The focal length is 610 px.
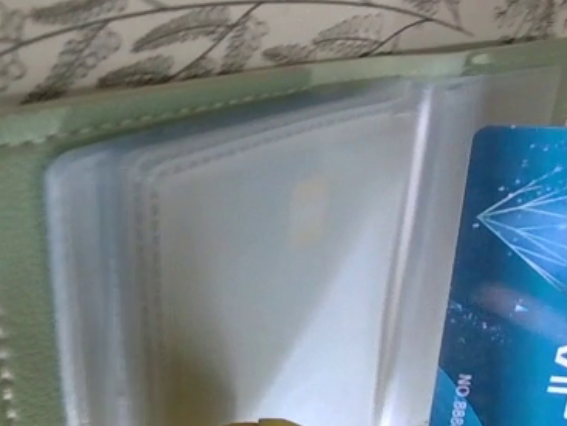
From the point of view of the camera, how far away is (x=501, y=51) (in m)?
0.136

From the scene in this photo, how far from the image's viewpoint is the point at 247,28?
8.8 cm

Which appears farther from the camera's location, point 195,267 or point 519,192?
point 519,192

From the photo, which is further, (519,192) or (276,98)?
(519,192)

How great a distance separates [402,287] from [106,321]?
0.253 ft

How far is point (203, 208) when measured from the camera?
8.7 cm

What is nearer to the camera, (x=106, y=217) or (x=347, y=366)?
(x=106, y=217)

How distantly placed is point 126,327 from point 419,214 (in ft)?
0.245

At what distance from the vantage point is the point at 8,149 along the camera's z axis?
0.213 ft

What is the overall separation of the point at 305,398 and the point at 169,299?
1.90 inches

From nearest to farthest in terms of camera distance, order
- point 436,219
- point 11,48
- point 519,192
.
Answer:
point 11,48
point 519,192
point 436,219

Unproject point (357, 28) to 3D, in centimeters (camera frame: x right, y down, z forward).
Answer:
(1.2, -3.2, 10.5)

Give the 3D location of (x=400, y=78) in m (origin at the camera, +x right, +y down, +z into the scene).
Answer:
(0.021, -0.025, 0.114)

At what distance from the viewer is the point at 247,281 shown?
0.098m

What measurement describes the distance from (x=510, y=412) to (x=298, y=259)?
6.2 centimetres

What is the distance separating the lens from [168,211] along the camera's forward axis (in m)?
0.082

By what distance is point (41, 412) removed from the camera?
0.077 m

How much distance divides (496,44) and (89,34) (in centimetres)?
10.3

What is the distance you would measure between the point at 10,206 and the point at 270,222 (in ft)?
0.140

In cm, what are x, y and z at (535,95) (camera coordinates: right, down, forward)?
(6.2, -2.9, 15.4)

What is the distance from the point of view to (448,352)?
0.418ft

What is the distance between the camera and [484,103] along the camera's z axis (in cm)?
13.7

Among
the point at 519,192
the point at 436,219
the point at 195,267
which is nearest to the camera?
the point at 195,267
